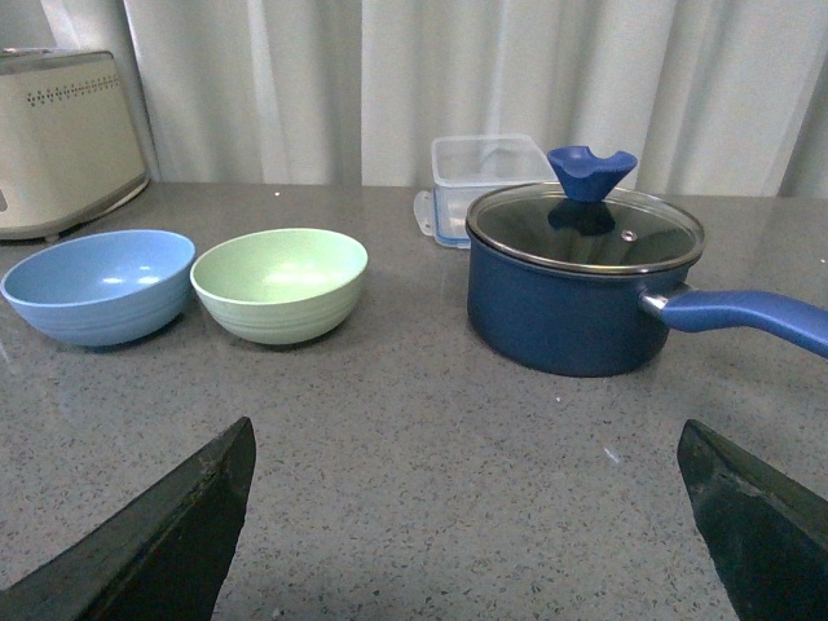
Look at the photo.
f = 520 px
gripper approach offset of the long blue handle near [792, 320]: 145 mm
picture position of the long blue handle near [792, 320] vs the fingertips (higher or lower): higher
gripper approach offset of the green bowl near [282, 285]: 334 mm
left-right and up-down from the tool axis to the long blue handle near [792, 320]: right: 181 mm / down: 60 mm
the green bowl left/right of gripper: left
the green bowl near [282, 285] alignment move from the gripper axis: left: 126 mm / down: 135 mm
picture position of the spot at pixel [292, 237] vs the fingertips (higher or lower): higher
